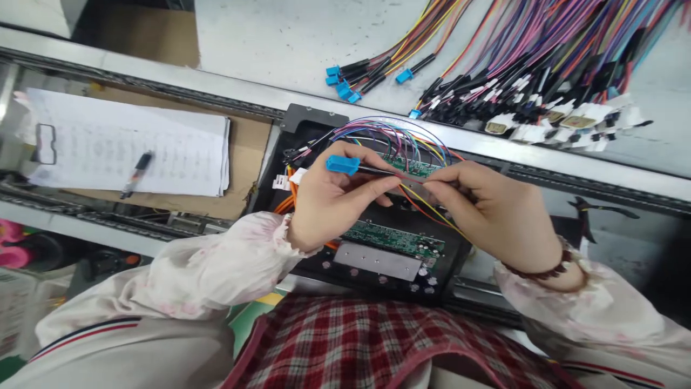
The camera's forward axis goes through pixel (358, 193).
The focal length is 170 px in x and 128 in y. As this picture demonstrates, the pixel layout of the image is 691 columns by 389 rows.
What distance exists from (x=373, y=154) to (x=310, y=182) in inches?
2.25

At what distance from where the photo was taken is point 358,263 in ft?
0.729

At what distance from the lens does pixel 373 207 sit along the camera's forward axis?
9.77 inches

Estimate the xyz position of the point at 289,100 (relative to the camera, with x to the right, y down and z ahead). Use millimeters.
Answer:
(-101, -180, 246)

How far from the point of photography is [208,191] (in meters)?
0.359

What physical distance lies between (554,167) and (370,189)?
0.282m

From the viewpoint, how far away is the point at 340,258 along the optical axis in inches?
8.78

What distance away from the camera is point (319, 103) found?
246 mm

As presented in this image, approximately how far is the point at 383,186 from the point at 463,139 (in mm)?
178

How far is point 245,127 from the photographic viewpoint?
0.361 m

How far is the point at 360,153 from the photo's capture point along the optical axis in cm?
12.9

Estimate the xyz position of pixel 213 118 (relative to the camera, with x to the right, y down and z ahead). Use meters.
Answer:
(-0.292, -0.198, 0.340)

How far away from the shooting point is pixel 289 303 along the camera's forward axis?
0.229 meters

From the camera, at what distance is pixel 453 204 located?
144 mm

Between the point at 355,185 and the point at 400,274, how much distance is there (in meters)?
0.170

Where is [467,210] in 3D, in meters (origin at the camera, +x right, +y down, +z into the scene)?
(0.089, 0.019, 0.138)

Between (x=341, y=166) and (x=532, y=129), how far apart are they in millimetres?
277
